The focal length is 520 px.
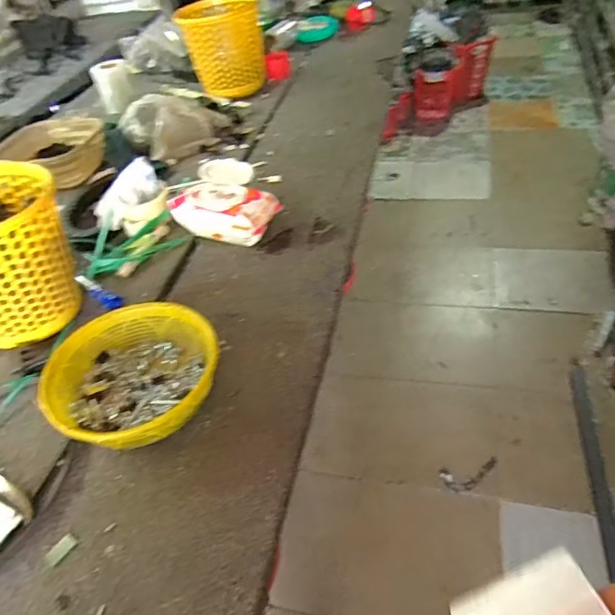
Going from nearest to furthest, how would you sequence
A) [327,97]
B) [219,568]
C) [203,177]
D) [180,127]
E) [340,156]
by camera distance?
[219,568], [203,177], [340,156], [180,127], [327,97]

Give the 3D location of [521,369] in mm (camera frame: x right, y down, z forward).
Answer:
(871, 254, 2108)

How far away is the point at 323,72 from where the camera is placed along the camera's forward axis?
1493 millimetres

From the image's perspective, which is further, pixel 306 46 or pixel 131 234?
pixel 306 46

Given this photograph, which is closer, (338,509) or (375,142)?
(375,142)

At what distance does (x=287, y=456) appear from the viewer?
0.554 m

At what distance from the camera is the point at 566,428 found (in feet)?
5.843

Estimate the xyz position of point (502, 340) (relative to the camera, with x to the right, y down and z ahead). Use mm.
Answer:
(823, 142, 2182)

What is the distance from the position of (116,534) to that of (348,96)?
3.750ft

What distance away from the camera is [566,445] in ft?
5.721

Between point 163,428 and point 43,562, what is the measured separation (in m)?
0.165

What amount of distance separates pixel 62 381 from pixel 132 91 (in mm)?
1082

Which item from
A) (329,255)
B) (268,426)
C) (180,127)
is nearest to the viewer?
(268,426)

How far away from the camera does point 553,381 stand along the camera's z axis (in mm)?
1822

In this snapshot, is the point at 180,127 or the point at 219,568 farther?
the point at 180,127

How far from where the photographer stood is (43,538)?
511 millimetres

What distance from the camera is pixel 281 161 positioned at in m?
1.070

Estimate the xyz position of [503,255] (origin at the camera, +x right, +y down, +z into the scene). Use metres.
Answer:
(0.941, -0.247, 2.488)

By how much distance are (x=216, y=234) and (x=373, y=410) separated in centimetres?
109.7

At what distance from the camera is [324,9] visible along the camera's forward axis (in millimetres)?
1771

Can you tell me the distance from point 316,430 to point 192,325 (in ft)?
3.726

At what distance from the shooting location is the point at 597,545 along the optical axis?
144.6 centimetres

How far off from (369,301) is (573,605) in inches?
78.69
